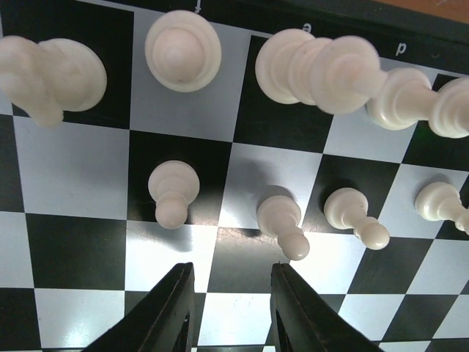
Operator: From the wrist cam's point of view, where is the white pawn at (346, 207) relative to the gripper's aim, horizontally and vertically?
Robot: 0.039 meters right, 0.020 meters up.
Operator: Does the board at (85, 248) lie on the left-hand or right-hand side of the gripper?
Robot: Left.
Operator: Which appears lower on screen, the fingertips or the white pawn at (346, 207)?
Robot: The fingertips.
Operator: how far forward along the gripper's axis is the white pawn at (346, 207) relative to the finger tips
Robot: Approx. 0.014 meters.
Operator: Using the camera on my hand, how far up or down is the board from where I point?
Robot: 0.007 meters up.
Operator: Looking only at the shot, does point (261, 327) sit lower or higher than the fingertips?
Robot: Lower.
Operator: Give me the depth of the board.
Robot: Approx. 0.099 meters.
